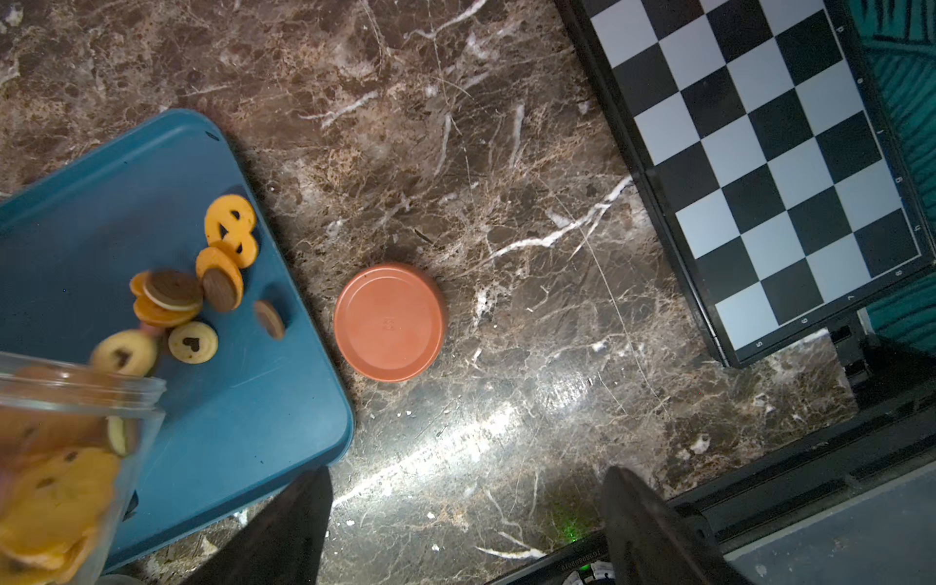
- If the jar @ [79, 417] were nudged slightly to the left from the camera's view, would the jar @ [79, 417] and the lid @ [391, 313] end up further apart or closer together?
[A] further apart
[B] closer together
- A
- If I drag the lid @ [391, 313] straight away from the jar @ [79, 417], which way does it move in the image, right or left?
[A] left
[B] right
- B
